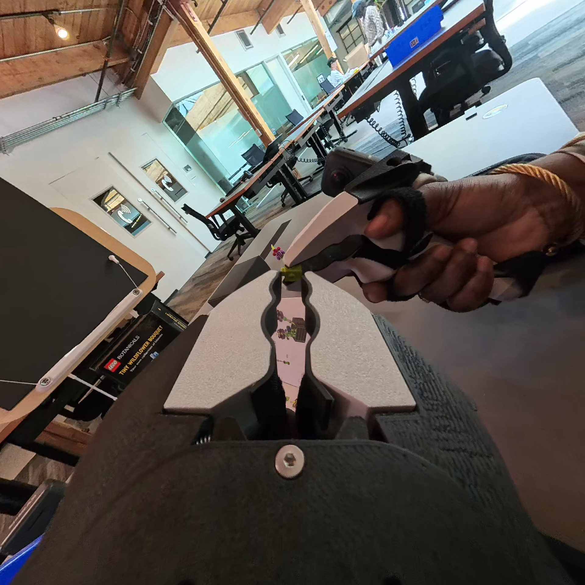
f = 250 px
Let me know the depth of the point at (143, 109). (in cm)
472.6 cm.

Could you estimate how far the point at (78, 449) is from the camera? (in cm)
198.9 cm.

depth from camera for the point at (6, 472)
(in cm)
285.5 cm.

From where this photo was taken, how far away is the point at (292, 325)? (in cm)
25.9 cm.

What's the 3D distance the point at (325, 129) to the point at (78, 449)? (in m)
4.995 m.

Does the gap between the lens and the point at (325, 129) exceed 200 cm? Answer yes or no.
Yes.

